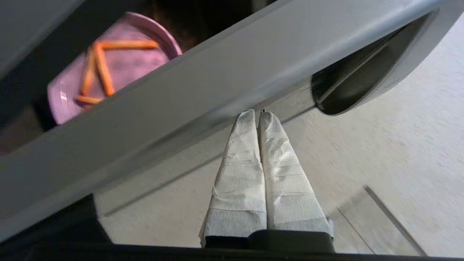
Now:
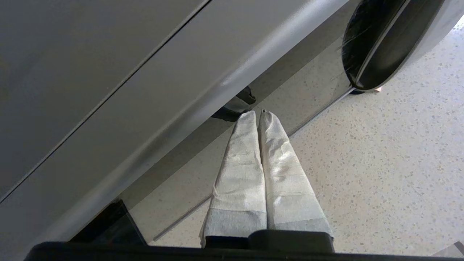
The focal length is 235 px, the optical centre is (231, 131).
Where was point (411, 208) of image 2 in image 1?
[319, 155]
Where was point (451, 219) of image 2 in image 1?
[346, 159]
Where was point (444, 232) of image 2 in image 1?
[342, 170]
